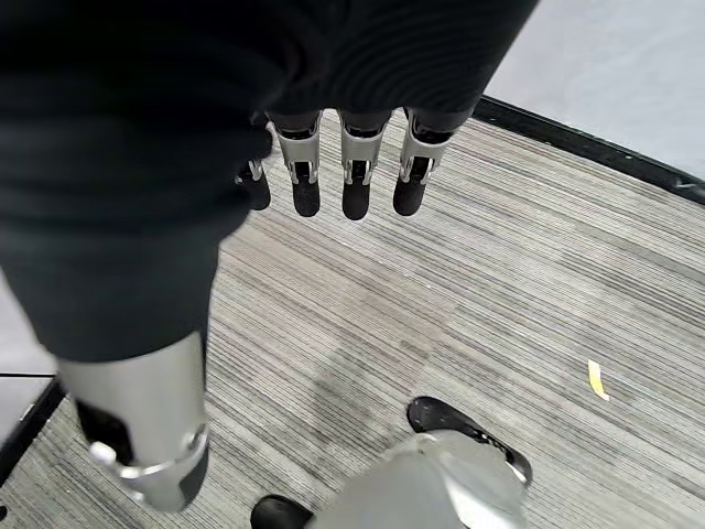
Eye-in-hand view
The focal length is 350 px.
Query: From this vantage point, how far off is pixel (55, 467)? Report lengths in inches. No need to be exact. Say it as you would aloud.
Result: Twenty-five inches
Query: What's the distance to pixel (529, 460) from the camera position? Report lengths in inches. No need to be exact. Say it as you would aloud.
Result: Twenty-one inches
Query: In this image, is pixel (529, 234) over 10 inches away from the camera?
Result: Yes
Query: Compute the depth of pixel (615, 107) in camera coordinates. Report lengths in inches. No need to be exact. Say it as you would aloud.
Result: Twenty-four inches
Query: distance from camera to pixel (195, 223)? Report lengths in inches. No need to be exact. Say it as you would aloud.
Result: Two inches
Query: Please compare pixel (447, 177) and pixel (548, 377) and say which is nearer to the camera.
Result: Pixel (548, 377)
